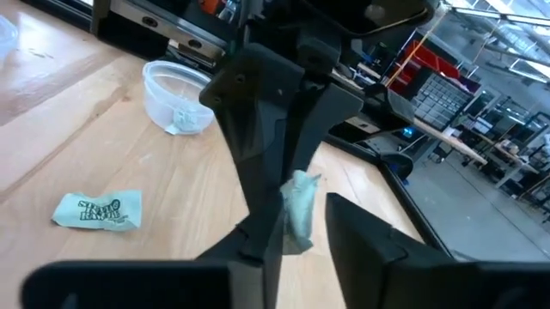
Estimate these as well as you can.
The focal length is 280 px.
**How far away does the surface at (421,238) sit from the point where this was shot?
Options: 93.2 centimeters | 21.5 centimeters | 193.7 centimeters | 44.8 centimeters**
44.8 centimeters

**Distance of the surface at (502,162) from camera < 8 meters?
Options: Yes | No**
Yes

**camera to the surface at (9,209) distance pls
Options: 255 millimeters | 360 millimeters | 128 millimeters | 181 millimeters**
181 millimeters

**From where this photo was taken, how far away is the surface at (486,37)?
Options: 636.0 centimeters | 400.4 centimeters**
400.4 centimeters

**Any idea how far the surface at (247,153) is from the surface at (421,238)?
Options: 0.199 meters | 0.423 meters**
0.423 meters

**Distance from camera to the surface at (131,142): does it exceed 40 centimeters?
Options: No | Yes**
No

